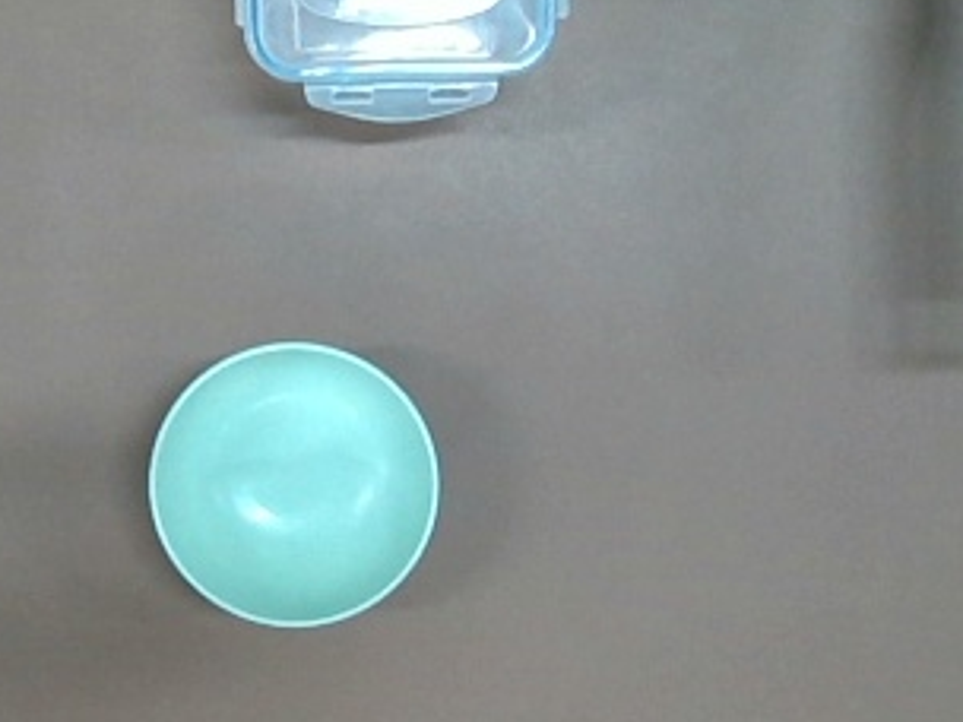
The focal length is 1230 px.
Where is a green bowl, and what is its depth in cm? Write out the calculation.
Location: (296, 473)
Endpoints: (150, 484), (438, 484)
Apparent size = 438 - 150 = 288 px
Actual size: about 13.9 cm
Depth = focal length * actual size / apparent size = 1230 * 13.9 / 288 = 59.4 cm
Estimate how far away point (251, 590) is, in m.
0.607
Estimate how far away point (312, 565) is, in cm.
61.1
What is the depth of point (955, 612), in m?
0.624
